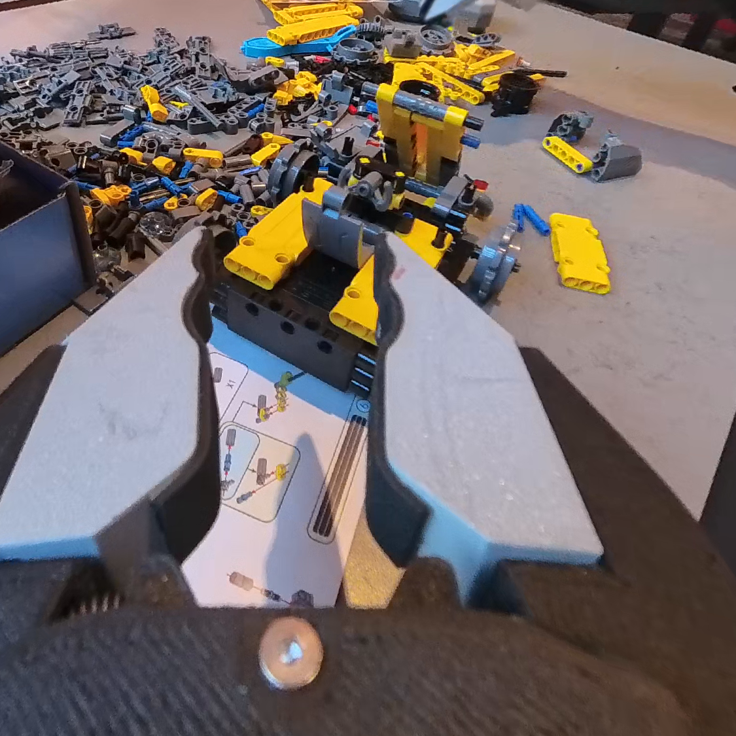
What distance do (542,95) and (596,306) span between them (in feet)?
0.828

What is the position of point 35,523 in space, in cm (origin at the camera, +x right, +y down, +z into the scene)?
(-4.1, 1.8, 6.4)

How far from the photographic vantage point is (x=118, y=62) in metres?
0.329

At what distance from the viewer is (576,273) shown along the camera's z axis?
28.3cm

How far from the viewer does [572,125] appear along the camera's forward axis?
369mm

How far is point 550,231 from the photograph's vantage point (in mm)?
313

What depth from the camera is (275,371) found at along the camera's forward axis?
0.216 metres

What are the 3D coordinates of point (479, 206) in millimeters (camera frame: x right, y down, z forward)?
(57, -87, 276)

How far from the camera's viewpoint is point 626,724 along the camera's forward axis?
55 millimetres

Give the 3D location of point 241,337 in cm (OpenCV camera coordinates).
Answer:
(-5.5, -1.5, 22.1)

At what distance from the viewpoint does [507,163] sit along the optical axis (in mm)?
356

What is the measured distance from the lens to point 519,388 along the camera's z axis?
9.0 cm

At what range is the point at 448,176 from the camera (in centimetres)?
26.9

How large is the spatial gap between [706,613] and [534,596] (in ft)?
0.059

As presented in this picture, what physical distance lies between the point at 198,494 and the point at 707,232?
0.368m
